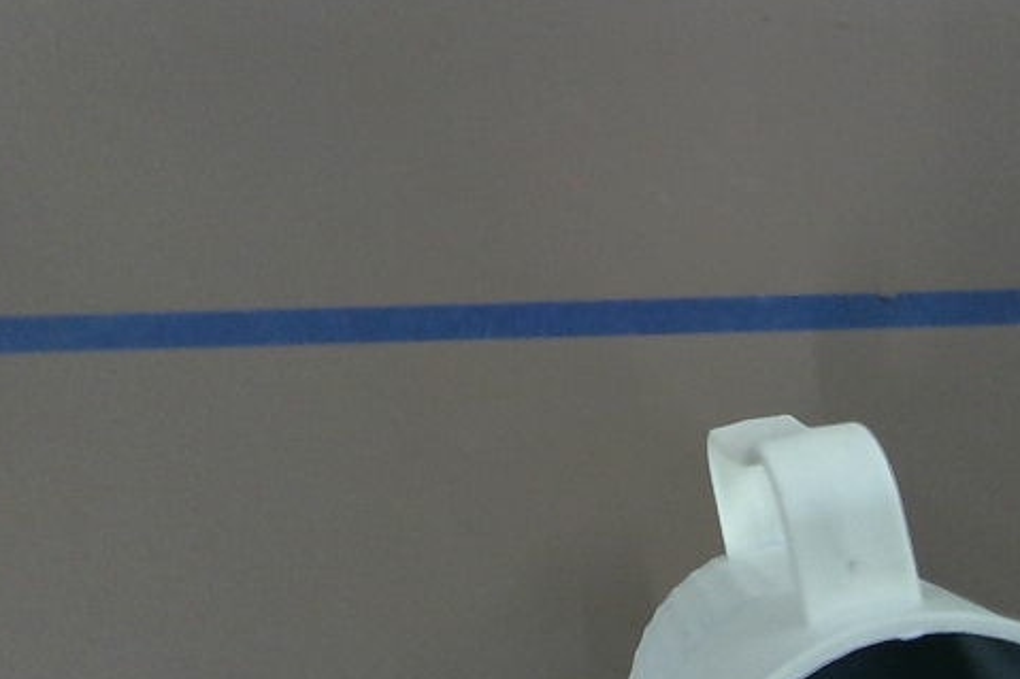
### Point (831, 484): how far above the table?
Its height is 8.8 cm.

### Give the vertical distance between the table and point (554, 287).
It's 0.0 cm up.

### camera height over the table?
It's 26.6 cm up.

